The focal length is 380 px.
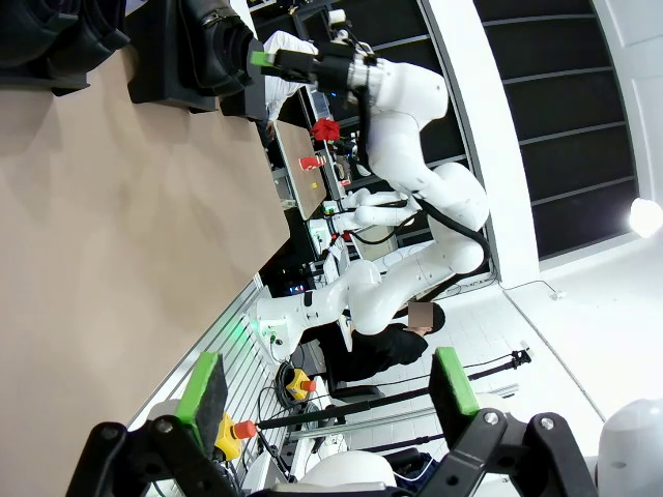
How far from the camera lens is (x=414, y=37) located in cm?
374.1

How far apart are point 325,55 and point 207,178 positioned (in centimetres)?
34.8

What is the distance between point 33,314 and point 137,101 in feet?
1.271

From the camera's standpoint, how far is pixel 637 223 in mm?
2938

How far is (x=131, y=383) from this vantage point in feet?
1.253

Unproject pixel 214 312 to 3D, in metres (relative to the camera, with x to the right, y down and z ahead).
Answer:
(-0.203, 0.102, 0.634)

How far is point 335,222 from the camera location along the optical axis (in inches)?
89.22

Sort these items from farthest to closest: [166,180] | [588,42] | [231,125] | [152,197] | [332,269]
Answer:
[588,42]
[332,269]
[231,125]
[166,180]
[152,197]

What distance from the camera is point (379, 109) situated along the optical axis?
0.619 metres

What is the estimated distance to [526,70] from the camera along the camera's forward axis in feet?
11.234

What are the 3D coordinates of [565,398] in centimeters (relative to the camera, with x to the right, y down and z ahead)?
(172.3, 105.7, 224.5)

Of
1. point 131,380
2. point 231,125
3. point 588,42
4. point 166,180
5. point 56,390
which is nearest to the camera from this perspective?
point 56,390

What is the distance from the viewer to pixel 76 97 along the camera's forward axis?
379mm

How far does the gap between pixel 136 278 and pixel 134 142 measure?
215 mm

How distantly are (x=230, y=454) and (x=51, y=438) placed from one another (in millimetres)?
482

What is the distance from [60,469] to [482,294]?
428.6 cm

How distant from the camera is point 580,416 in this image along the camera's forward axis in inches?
79.60

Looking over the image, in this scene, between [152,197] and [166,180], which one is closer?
[152,197]

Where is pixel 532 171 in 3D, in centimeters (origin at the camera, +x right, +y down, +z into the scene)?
(227.7, -93.3, 374.2)

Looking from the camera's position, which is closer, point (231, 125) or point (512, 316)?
point (231, 125)

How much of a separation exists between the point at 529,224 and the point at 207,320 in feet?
13.565

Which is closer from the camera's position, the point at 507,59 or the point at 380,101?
the point at 380,101

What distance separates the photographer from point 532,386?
249.5cm
